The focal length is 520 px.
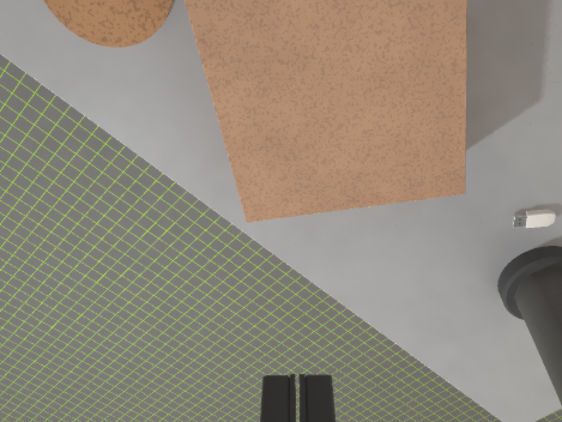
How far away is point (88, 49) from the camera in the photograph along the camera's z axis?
16.74 inches

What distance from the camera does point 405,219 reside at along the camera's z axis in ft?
1.65

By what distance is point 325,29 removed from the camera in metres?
0.35

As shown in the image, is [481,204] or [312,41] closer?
[312,41]

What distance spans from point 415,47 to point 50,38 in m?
0.28

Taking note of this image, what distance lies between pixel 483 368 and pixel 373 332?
1.00 m

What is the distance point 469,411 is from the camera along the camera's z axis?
180.5cm

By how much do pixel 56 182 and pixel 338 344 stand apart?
93.9 cm

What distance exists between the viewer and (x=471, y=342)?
1.953 feet

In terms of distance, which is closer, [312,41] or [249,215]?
[312,41]

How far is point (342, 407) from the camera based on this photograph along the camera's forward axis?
5.959ft

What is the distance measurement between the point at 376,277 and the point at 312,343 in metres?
1.15

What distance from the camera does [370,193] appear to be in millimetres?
422

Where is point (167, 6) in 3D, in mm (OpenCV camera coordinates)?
(-85, -154, 399)

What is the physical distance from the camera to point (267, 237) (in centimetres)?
52.3

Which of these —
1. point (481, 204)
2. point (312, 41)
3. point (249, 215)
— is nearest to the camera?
point (312, 41)

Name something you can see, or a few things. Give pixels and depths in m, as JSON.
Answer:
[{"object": "plug", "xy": [535, 218], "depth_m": 0.486}, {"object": "box", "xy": [337, 97], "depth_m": 0.378}]

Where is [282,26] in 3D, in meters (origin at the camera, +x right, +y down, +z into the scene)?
(0.001, -0.123, 0.352)
